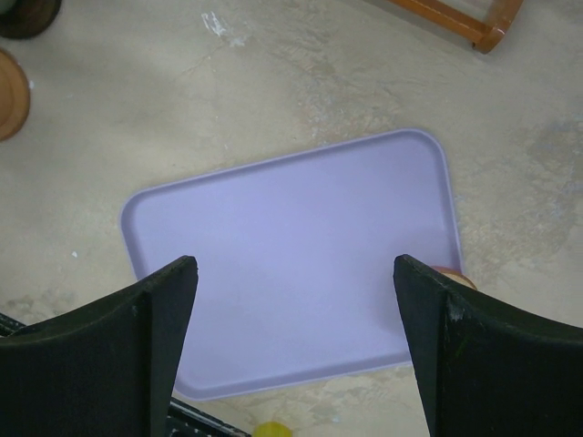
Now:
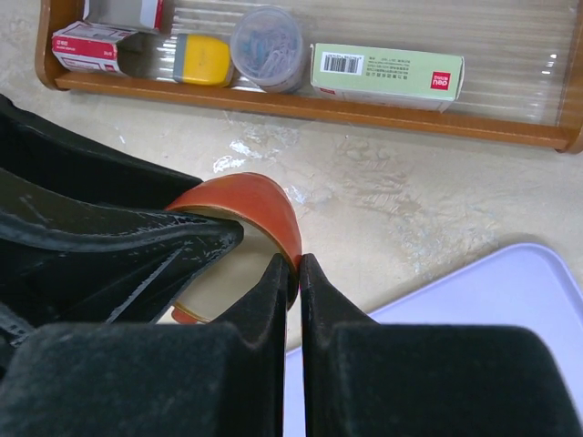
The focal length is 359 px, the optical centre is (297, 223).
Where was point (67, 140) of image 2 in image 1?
moved
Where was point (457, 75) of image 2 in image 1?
out of view
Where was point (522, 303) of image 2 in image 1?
[399, 190]
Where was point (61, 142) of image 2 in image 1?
moved
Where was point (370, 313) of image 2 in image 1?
[258, 165]
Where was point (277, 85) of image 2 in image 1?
out of view
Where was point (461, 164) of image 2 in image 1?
[385, 39]
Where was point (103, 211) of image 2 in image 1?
out of view
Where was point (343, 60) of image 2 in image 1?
out of view
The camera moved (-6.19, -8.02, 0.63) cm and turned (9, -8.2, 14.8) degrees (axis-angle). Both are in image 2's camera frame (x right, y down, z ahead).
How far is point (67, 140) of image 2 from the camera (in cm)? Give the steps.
Match in image 1: it moved, so can't triangulate
Estimated depth ≈ 11.6 cm
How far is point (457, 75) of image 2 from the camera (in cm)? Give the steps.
Match in image 1: out of view, so can't triangulate
Estimated depth ≈ 26.1 cm
